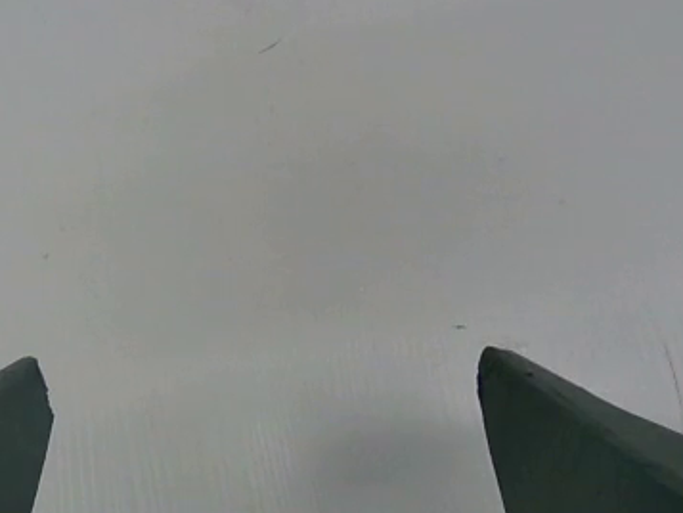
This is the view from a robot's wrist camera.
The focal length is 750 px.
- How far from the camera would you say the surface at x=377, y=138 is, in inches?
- It's 14.6 in away.
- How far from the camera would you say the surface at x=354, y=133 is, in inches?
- It's 14.7 in away.
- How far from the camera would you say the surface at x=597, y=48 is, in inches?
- It's 14.7 in away.
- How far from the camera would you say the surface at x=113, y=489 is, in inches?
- It's 13.6 in away.
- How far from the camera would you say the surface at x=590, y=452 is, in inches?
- It's 4.0 in away.
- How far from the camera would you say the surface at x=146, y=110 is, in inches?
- It's 15.2 in away.
